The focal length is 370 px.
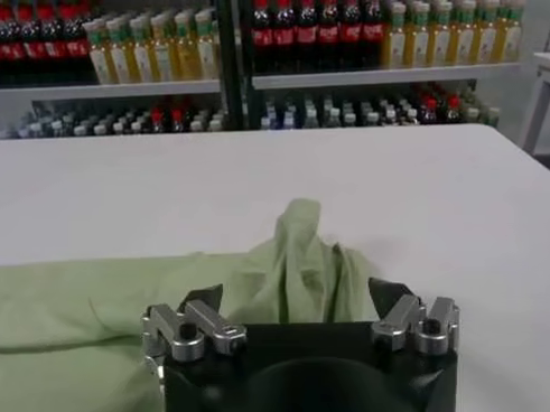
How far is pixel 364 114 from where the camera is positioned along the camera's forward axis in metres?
1.32

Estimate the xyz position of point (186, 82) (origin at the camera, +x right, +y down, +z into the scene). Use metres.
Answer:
(-0.290, -0.407, 1.237)

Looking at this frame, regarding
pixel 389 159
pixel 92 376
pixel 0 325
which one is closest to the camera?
pixel 92 376

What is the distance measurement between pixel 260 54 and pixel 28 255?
104.0cm

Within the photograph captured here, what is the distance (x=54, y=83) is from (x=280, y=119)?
0.78 meters

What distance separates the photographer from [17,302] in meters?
0.30

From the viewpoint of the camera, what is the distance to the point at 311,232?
0.890 feet

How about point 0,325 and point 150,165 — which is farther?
point 150,165

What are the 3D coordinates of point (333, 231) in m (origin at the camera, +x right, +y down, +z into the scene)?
(0.056, 0.024, 0.356)

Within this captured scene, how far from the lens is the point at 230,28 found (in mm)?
1092

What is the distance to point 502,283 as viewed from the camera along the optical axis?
0.28 m

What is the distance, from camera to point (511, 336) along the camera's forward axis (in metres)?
0.24

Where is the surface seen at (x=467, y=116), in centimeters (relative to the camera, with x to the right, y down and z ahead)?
(66.2, -30.5, 124.8)

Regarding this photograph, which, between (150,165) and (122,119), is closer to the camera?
(150,165)

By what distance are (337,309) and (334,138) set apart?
0.35 meters

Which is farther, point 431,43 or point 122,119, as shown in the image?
point 122,119

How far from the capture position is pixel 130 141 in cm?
59.1

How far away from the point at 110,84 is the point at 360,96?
35.97 inches

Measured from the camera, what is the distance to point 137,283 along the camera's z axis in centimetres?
30.7

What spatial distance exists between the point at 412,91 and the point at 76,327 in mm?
1424

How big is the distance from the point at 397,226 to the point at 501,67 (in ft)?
3.66

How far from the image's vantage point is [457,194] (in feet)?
1.30

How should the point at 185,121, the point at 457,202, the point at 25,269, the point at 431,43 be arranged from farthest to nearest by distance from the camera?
the point at 185,121 > the point at 431,43 > the point at 457,202 > the point at 25,269
